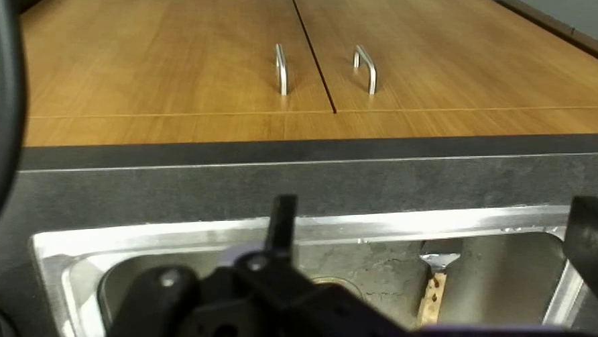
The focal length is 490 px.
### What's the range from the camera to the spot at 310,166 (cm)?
39.1 centimetres

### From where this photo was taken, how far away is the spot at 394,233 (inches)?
16.9 inches

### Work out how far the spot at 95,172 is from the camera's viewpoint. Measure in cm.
38.8 centimetres

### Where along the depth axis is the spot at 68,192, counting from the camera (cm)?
39.6 centimetres

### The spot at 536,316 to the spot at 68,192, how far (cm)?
49.3 centimetres

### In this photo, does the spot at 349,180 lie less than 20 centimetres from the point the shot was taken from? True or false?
False

